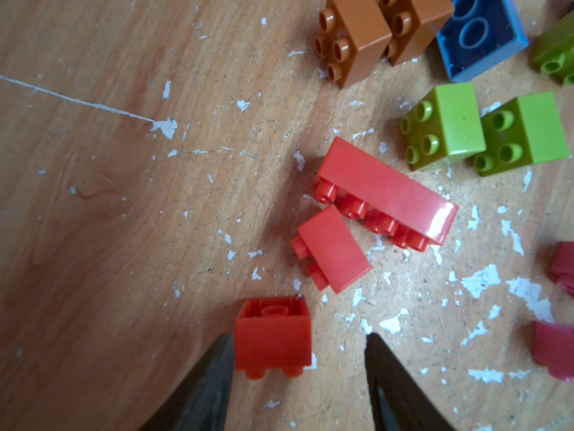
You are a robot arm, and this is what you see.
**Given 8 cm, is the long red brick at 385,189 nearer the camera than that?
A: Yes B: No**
B

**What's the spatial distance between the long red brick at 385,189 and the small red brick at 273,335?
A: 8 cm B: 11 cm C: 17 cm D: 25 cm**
A

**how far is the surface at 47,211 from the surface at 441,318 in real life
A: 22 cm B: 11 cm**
A

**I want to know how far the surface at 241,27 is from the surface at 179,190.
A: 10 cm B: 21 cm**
A

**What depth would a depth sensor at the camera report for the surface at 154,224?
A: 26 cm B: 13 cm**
B

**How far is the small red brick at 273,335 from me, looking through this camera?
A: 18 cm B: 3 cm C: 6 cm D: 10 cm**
D

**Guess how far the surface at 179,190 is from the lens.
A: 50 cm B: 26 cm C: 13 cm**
C

